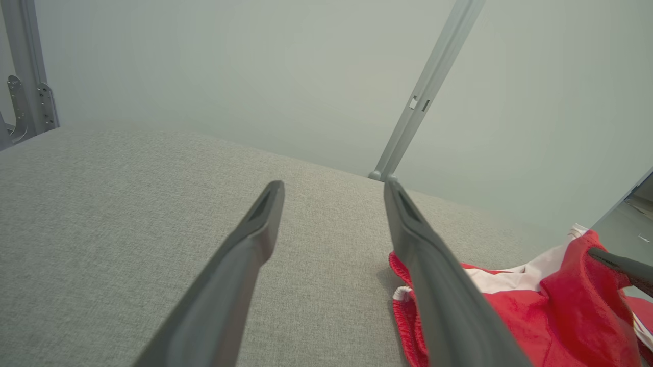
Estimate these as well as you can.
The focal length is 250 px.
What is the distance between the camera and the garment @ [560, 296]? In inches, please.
10 inches
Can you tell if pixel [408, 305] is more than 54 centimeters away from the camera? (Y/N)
N
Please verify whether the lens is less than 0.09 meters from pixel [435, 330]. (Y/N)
Y
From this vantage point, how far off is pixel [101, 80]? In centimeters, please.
65 centimeters
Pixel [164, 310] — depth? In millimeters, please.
185 millimeters
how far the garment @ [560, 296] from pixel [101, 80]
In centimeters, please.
102 centimeters
